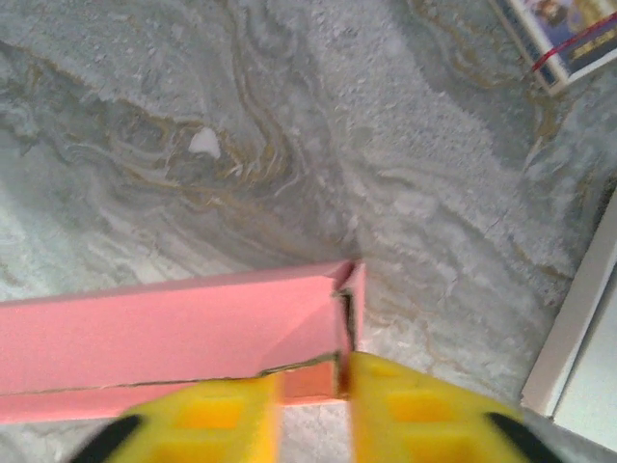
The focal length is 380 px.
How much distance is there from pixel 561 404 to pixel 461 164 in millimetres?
130

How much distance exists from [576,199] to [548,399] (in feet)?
0.348

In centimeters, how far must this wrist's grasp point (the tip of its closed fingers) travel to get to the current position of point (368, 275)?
13.2

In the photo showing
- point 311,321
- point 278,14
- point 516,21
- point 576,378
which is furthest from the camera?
point 278,14

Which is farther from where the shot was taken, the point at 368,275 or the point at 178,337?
the point at 368,275

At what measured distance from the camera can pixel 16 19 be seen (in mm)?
259

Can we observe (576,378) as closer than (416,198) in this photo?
Yes

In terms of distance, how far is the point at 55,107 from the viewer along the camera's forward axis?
254mm

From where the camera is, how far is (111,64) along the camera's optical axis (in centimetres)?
24.7

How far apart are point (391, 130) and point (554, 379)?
0.153m

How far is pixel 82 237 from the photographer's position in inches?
9.84

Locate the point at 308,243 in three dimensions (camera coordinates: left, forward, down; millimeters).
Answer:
(1, 226, 7)

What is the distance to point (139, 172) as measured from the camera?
244 millimetres

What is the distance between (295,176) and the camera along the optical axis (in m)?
0.228

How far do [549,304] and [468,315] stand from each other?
0.044 m

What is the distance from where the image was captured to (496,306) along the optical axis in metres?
0.210

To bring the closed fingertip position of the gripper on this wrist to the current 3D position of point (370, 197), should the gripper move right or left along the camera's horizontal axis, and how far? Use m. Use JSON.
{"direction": "right", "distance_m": 0.035}

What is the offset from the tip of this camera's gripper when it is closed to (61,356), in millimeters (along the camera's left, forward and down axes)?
(67, 5, -3)

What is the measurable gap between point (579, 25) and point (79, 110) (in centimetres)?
29.8

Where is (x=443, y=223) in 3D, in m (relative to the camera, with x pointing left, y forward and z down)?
(-0.076, 0.214, -0.005)

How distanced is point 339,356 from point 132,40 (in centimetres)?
25.4

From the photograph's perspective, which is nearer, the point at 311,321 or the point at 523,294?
the point at 311,321

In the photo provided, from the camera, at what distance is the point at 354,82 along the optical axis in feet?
0.731

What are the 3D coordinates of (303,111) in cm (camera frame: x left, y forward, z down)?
(0.4, 22.7, -7.3)

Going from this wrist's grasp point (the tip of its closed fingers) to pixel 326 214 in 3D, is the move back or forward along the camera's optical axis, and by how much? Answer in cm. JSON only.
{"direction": "forward", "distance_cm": 13.2}

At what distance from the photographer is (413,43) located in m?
0.218

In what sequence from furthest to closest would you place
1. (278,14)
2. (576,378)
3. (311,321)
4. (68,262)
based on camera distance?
(68,262), (278,14), (576,378), (311,321)
